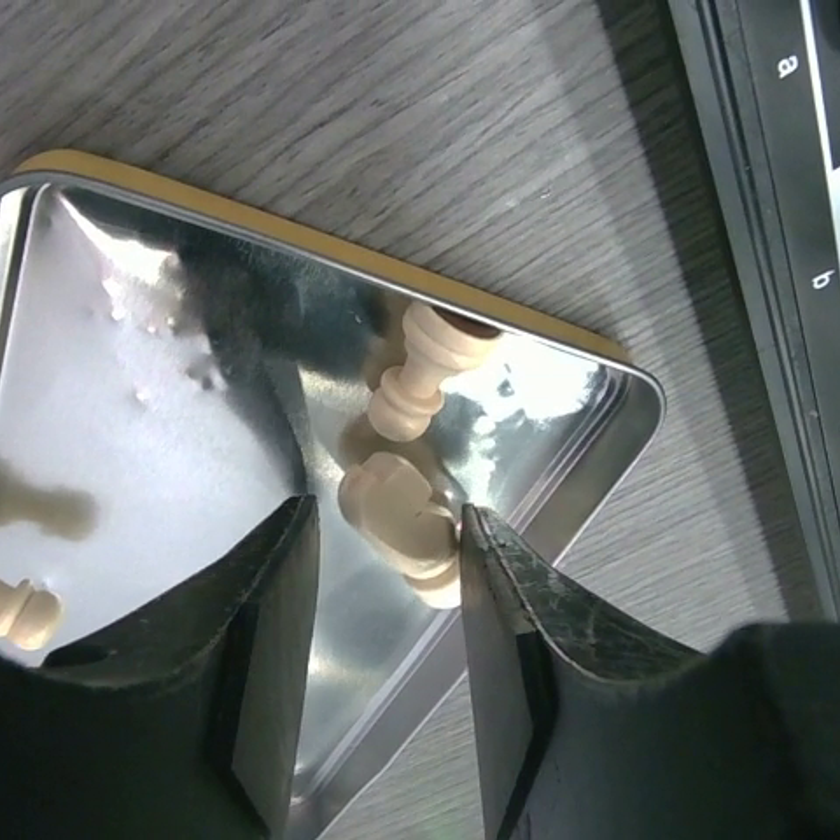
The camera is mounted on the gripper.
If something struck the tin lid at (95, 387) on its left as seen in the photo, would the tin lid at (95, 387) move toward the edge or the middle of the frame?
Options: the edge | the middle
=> the middle
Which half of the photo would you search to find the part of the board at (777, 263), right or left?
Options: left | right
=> right
